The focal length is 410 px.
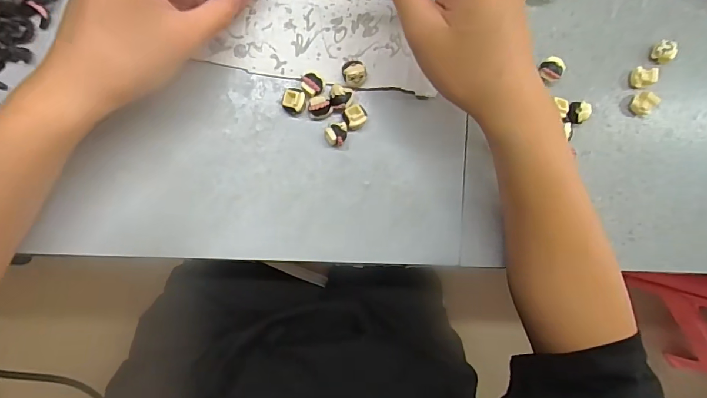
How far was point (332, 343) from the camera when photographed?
365mm

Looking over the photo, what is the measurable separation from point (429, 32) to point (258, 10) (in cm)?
13.1

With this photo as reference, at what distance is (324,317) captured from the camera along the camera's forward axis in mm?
384

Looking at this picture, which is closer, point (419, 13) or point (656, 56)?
point (419, 13)

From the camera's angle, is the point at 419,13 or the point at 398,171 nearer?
the point at 419,13

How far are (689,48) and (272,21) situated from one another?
312 millimetres

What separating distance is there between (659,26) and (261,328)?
0.404m

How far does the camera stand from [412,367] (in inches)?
13.38

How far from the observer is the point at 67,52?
0.647 ft

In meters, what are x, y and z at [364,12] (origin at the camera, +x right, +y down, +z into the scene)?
(0.007, -0.132, 0.289)

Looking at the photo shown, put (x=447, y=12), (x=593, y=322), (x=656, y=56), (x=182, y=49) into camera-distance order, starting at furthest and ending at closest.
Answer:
(x=656, y=56) > (x=593, y=322) > (x=182, y=49) > (x=447, y=12)

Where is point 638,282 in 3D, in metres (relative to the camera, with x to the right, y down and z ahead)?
(0.776, 0.227, 1.143)

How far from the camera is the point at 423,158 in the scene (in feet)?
0.996

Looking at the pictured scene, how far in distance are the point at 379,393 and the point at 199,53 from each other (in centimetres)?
28.5

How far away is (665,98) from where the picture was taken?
31.6cm

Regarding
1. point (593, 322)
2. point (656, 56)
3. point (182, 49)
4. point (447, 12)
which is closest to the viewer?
point (447, 12)

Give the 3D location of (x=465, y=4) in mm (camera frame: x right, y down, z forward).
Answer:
(54, -95, 199)

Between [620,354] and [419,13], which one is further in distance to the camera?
[620,354]

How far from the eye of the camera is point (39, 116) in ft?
0.650

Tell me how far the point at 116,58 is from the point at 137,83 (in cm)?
1.7

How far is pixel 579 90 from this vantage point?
311mm

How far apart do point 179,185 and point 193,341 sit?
0.474 ft

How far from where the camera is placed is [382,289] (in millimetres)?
399
